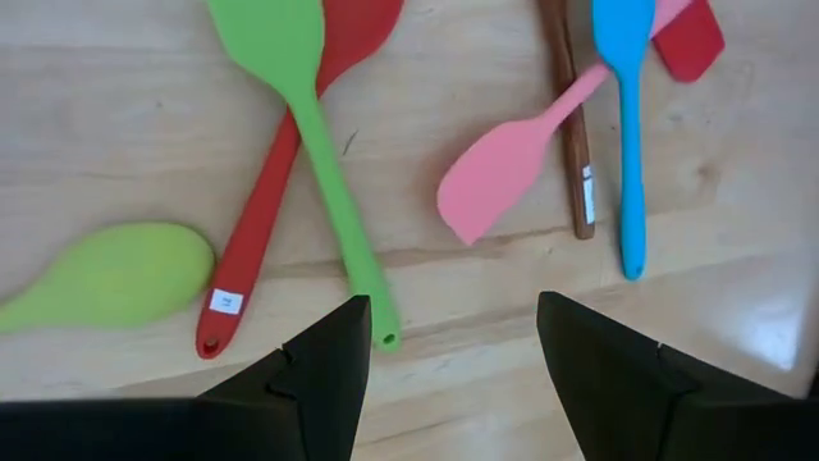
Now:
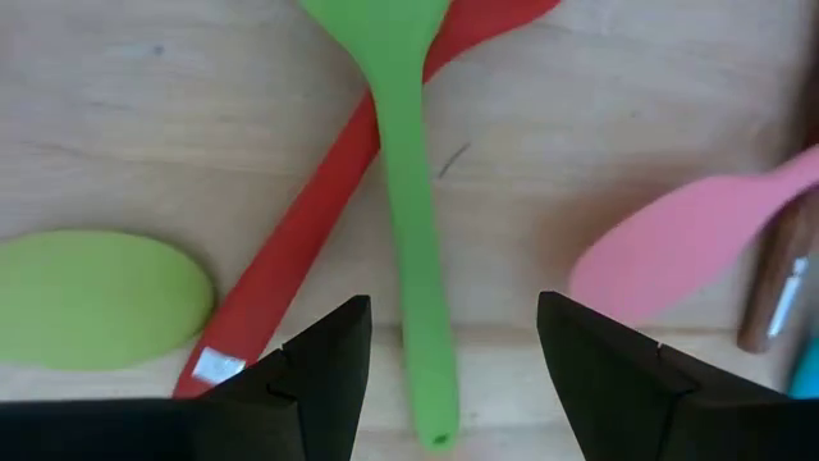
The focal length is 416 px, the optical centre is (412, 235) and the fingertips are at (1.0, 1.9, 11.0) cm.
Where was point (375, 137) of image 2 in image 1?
[297, 135]
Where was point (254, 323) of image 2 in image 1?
[243, 271]
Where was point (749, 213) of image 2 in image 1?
[534, 142]
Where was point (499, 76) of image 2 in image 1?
[364, 87]
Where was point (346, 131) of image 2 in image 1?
[278, 134]
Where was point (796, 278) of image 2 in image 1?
[589, 181]
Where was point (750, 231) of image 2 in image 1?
[539, 154]
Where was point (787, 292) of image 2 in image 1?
[587, 191]
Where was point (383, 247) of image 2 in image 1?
[317, 207]
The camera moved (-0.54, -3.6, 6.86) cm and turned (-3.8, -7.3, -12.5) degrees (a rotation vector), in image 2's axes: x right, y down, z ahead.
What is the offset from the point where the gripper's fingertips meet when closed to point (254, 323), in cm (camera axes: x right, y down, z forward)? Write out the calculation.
Match in image 1: (243, 271)
Lens distortion: small
Without the rotation = (243, 271) rotated by (3.8, 7.3, 12.5) degrees = (301, 212)
Parallax in y = 212 - 323 = -111 px
Pixels from centre = 212 - 235 = -23 px
Depth = (focal length × move down - pixels from centre × move ahead) / parallax = (416 × (-3.6) - (-23) × 6.86) / (-111) = (-1497.6 - (-157.78)) / (-111) = -1339.82 / (-111) = 12.1 cm
Right of the camera = (x - centre x) × depth / focal length = (254 - 412) × 12.1 / 416 = -4.6 cm
Down from the camera = (y - centre y) × depth / focal length = (323 - 235) × 12.1 / 416 = 2.6 cm
From the fingertips = (right, down, depth) - fingertips = (-4.6, 2.6, 12.1) - (1.0, 1.9, 11.0) = (-5.6, 0.7, 1.1) cm
Between the fingers? no
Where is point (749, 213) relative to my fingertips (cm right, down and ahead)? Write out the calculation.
Match in image 1: (534, 142)
Lens distortion: small
Without the rotation = (534, 142) rotated by (3.8, 7.3, 12.5) degrees = (618, 144)
Parallax in x = 618 - 749 = -131 px
Pixels from centre = 618 - 412 = 206 px
Depth = (focal length × move right - pixels from centre × move ahead) / parallax = (416 × (-0.54) - 206 × 6.86) / (-131) = (-224.64 - 1413.16) / (-131) = -1637.8 / (-131) = 12.5 cm
Right of the camera ≈ 10.3 cm
Down from the camera ≈ -0.7 cm
From the fingertips = (right, down, depth) - fingertips = (10.3, -0.7, 12.5) - (1.0, 1.9, 11.0) = (9.3, -2.6, 1.5) cm
Between the fingers? no
